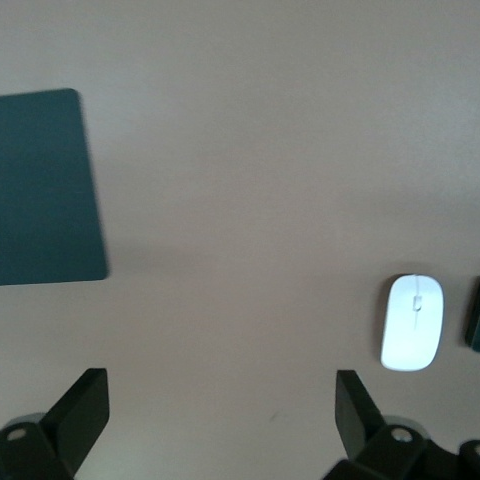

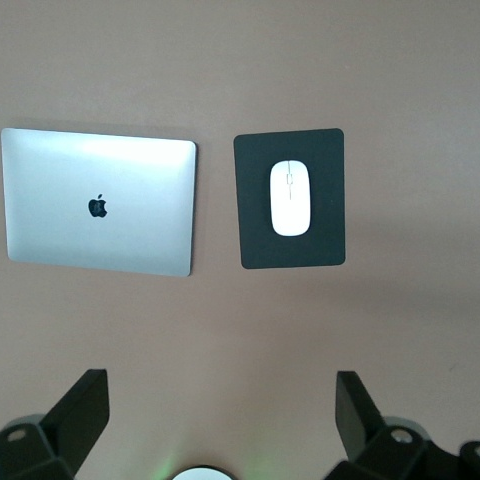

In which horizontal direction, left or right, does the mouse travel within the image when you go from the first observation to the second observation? left
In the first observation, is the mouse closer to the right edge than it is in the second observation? yes
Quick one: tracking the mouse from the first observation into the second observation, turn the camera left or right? left
